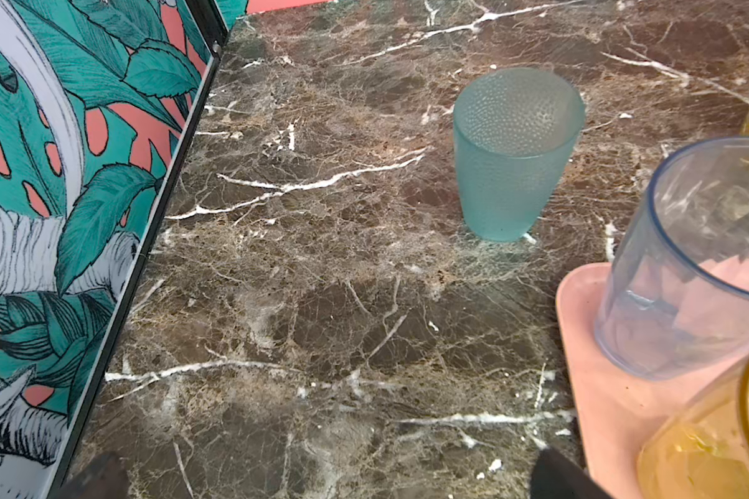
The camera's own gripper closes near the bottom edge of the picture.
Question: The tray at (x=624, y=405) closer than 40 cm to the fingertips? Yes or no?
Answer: yes

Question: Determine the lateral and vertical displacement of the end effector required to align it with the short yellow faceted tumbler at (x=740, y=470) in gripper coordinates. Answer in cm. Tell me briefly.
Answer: You'd move 14.9 cm to the right and 4.9 cm down.

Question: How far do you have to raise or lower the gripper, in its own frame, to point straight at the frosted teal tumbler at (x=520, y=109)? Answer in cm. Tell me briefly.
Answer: It's 3.2 cm up in the gripper's frame.

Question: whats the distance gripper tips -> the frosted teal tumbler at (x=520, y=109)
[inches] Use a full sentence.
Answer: Right now, the frosted teal tumbler at (x=520, y=109) is 10.2 in from the gripper tips.

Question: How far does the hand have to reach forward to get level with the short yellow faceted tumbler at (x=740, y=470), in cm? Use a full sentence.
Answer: The axial distance from the jaws to the short yellow faceted tumbler at (x=740, y=470) is 3.4 cm.

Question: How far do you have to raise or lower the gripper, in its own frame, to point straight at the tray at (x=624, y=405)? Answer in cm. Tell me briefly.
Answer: It's 12.9 cm down in the gripper's frame.

